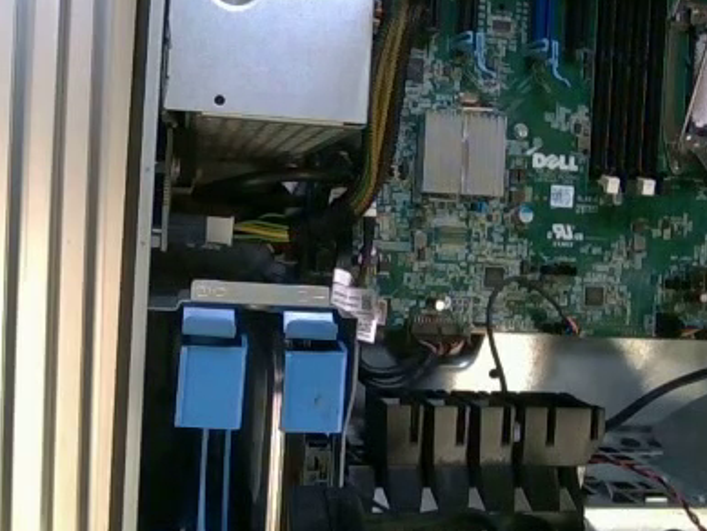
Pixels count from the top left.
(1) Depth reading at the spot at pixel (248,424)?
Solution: The range from the camera to the spot at pixel (248,424) is 24.8 cm.
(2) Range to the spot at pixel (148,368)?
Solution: Measured from the camera, the spot at pixel (148,368) is 22.1 cm away.
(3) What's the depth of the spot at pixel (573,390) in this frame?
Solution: The range from the camera to the spot at pixel (573,390) is 41.6 cm.
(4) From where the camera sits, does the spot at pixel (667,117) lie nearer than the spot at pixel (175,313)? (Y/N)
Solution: N
